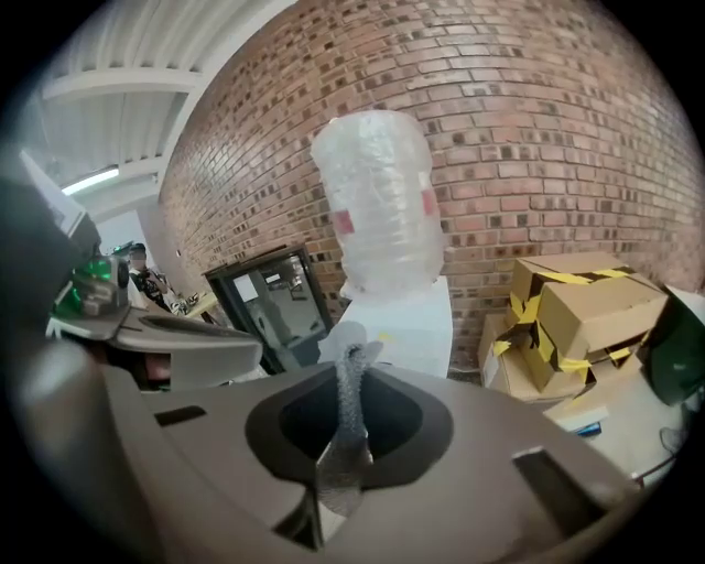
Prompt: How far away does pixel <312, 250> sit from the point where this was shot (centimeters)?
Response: 77.4cm from the camera.

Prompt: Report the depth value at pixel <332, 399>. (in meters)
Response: About 0.083m from the camera.

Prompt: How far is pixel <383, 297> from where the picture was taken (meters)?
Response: I'd estimate 0.414m.

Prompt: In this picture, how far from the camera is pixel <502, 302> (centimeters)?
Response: Approximately 55.3cm.

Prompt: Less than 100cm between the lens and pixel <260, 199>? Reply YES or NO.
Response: YES

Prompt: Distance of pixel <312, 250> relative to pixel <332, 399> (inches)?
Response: The distance is about 29.3in.

